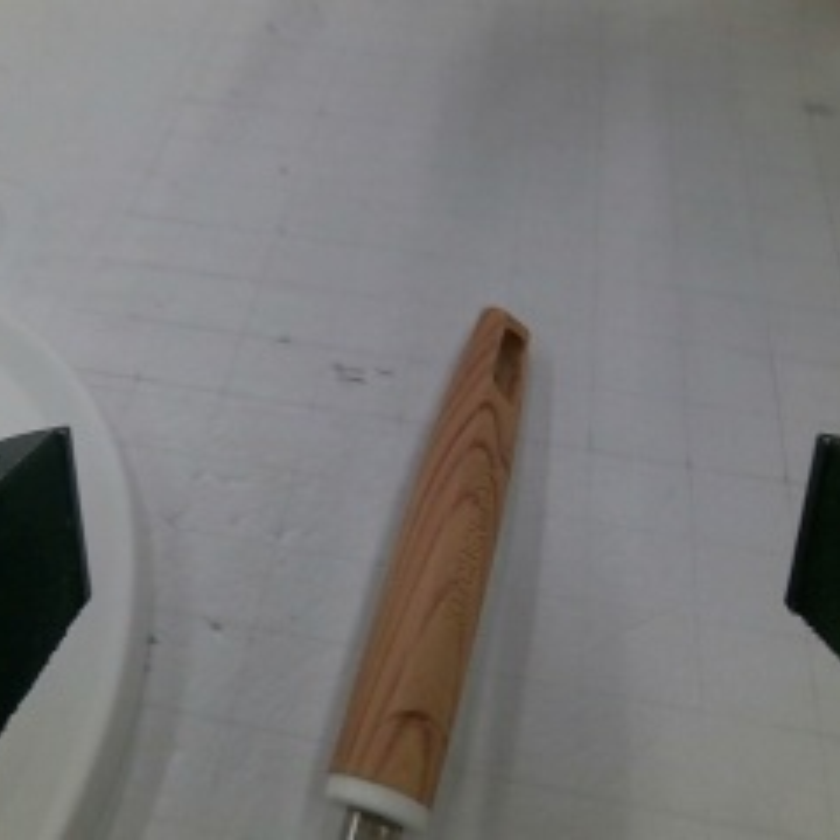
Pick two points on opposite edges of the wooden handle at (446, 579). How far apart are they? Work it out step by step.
Physical size ≈ 2.0 cm
Opposite edges: (390, 564), (485, 590)
Apparent size = √((485 - 390)² + (590 - 564)²) = 98 px
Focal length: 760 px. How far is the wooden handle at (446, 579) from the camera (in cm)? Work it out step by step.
Distance from the camera = focal length · physical size / apparent size = 760 · 2.0 / 98 = 15.5 cm
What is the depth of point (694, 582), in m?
0.170
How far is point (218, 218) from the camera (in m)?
0.231
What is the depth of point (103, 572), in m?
0.160
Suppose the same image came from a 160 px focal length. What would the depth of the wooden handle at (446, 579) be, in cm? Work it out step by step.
Distance from the camera = focal length · physical size / apparent size = 160 · 2.0 / 98 = 3.3 cm
